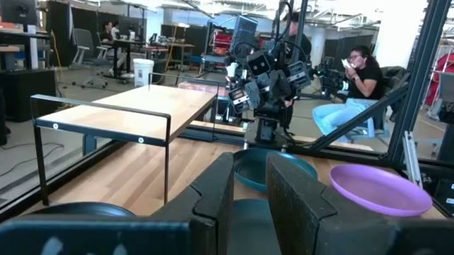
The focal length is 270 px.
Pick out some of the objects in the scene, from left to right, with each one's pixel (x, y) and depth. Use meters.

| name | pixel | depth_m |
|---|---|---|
| office chair | [83, 57] | 4.729 |
| black plate | [88, 207] | 0.391 |
| office chair | [102, 49] | 4.833 |
| computer monitor | [126, 24] | 4.754 |
| white bucket | [143, 68] | 4.624 |
| dark green bowl | [250, 164] | 0.660 |
| purple plate | [376, 189] | 0.598 |

